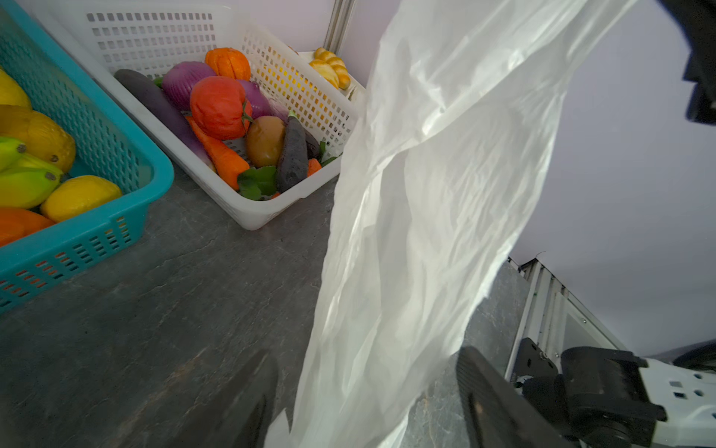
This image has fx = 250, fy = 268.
### Locate a white basket with one point. It may not be in the frame, in which case answer "n/a".
155,38

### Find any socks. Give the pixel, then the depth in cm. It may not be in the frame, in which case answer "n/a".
n/a

### i need the depth for pixel 83,159
(Unit: cm)
29

### What's the distance from my viewpoint to pixel 198,280, in cm?
28

### Does pixel 269,43 or the red tomato sit farther from the camera? It may not be in the frame, in which case answer "n/a".
pixel 269,43

### Give me the direct distance from pixel 144,132 to the dark eggplant at 292,155. (Unit: cm)
It may not be in the frame, in which case answer "n/a".
15

